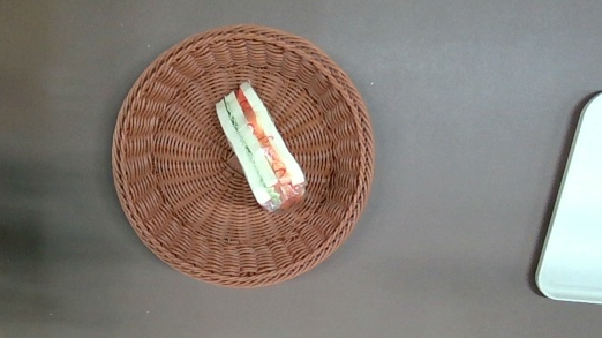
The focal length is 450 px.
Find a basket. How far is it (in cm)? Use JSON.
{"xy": [189, 204], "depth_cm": 56.0}
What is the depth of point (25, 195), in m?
0.576
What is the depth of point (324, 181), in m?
0.543
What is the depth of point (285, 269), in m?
0.534
